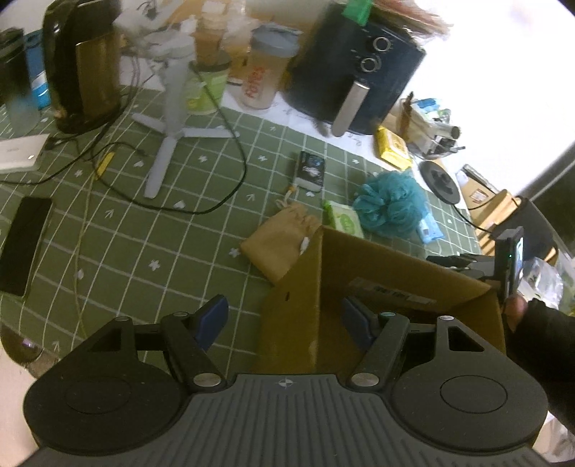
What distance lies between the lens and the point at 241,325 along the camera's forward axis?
318mm

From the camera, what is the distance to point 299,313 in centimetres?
20.4

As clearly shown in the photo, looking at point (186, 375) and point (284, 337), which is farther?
point (284, 337)

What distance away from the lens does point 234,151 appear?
457 millimetres

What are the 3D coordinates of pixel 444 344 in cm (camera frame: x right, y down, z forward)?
(5.1, 3.4, 7.0)

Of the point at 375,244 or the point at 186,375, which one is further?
the point at 375,244

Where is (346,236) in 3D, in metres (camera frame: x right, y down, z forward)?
(0.050, -0.002, 0.214)

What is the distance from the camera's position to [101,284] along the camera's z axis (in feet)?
0.910

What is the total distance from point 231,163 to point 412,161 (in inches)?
20.09

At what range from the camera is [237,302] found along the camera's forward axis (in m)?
0.331

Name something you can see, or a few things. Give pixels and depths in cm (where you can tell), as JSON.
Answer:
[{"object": "pouf", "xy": [389, 202], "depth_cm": 42.1}, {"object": "dark air fryer", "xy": [355, 72], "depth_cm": 46.3}, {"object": "phone", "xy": [23, 244]}, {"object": "open cardboard box", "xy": [377, 283], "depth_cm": 26.5}, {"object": "small black box", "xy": [310, 168], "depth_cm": 45.8}]

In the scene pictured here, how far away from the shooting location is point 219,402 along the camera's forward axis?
51 mm

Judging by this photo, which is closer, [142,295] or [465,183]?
[142,295]

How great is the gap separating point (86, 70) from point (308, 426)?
1.683ft

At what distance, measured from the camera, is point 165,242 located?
33.6cm

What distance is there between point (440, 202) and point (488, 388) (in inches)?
27.42

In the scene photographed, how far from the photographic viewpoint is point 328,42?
432mm

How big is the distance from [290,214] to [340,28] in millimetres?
394
